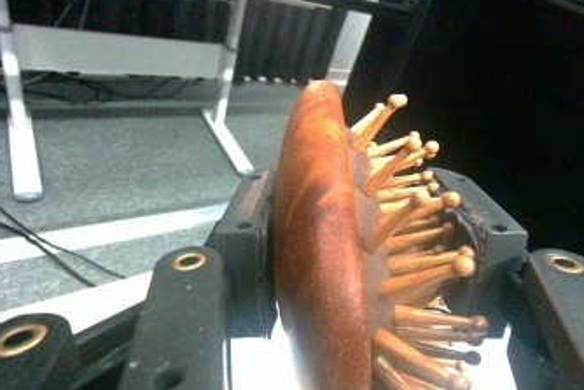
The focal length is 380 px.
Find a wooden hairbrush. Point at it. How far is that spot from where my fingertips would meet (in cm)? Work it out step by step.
Where the fingertips would meet: at (352, 207), depth: about 11.2 cm
Wooden hairbrush: at (350, 315), depth: about 6.3 cm
Forward = object depth - fingertip depth = 6.3 - 11.2 = -4.9 cm
Right of the fingertips: about -0.5 cm
Down from the fingertips: about 1.5 cm
Total distance = sqrt(forward^2 + right^2 + down^2) = sqrt((-4.9)^2 + (-0.5)^2 + 1.5^2) = 5.1 cm
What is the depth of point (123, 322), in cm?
6.5
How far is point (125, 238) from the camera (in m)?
1.148
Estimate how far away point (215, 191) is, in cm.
143.1
